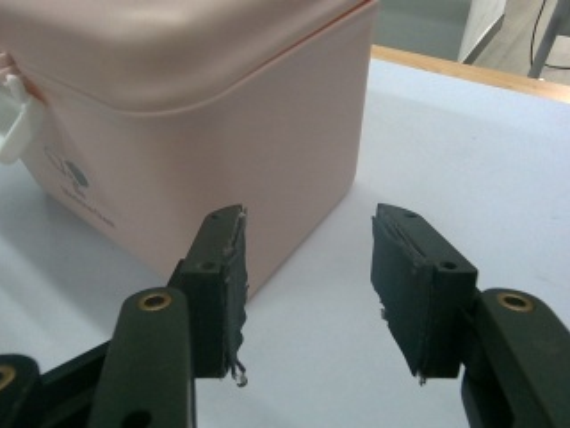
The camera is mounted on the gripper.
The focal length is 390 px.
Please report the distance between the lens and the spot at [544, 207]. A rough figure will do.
10 in.
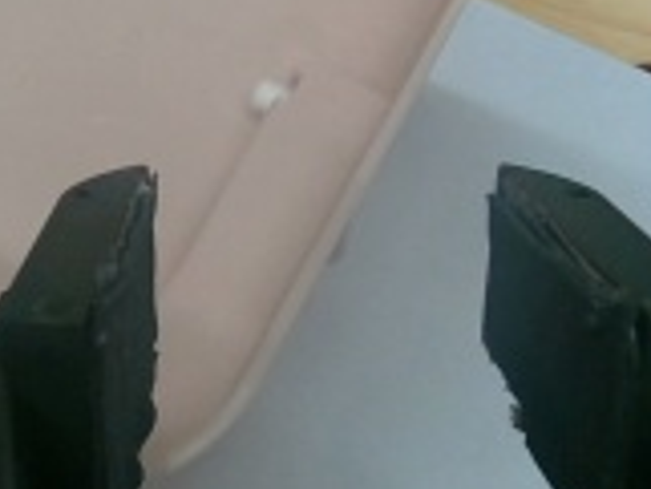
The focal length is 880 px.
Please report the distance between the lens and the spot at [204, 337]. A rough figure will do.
5 in.
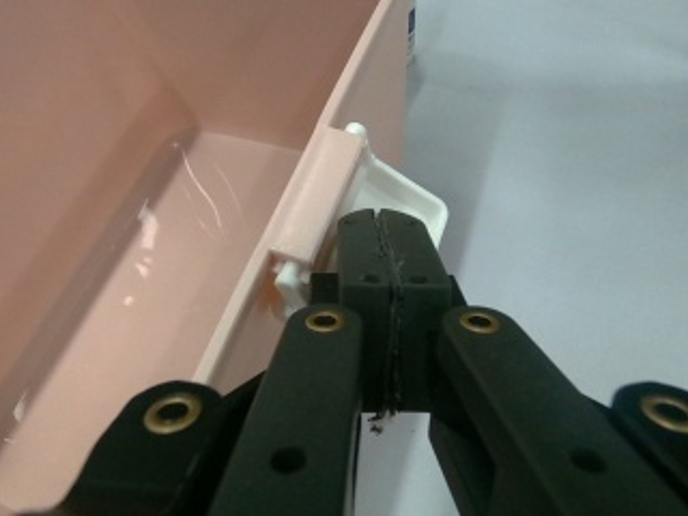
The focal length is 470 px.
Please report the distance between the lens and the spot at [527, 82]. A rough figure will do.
11 in.
